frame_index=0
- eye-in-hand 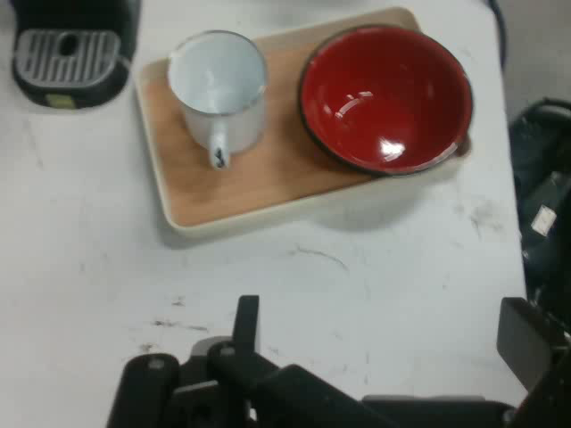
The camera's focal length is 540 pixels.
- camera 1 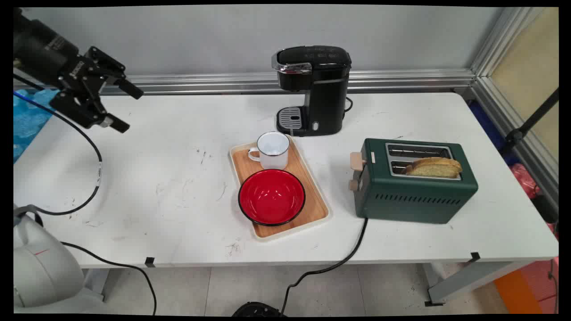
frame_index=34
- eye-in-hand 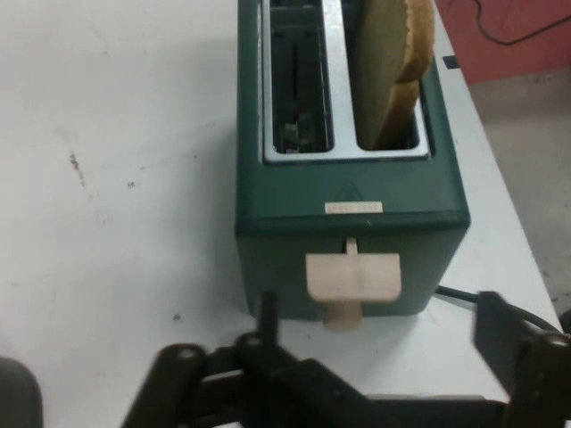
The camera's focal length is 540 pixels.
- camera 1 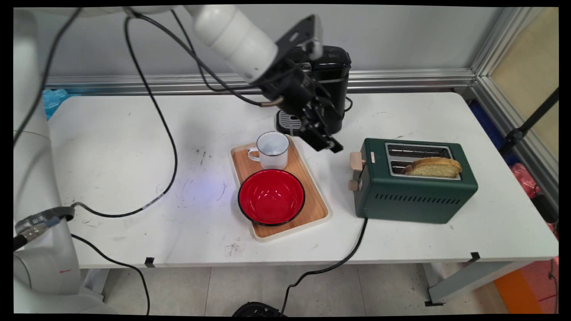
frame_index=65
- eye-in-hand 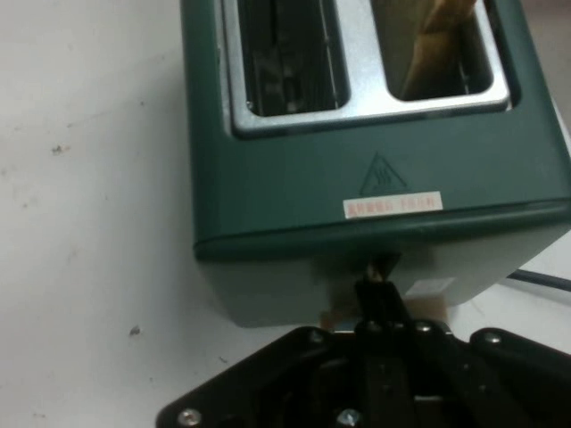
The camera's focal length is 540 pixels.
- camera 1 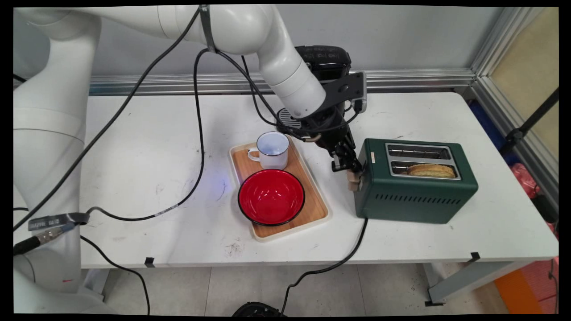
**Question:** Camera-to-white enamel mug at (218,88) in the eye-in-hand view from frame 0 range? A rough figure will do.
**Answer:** 484mm

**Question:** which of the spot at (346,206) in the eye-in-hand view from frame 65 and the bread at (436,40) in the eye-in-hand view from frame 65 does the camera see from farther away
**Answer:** the bread at (436,40) in the eye-in-hand view from frame 65

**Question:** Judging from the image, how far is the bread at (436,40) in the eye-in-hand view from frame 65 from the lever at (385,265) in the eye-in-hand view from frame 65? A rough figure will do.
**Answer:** 85mm

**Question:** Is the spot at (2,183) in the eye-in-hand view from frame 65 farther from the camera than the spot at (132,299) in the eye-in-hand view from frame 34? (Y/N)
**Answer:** N

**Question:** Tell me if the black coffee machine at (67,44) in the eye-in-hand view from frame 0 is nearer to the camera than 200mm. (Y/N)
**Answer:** N

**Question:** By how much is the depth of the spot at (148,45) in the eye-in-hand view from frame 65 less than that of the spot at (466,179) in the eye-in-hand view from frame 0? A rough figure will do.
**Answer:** 125mm

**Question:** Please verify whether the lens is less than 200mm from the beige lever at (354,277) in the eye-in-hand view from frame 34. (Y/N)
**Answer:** N

